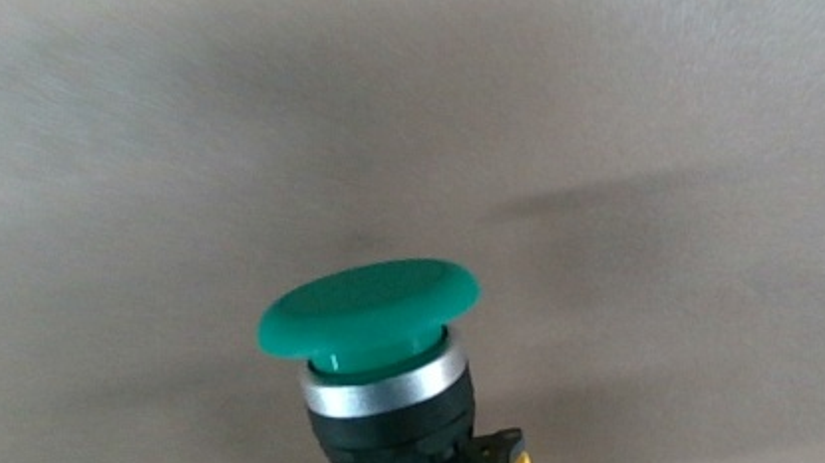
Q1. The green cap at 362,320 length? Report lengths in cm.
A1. 3.7 cm end to end.

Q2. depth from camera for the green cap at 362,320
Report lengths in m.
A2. It's about 0.126 m away.

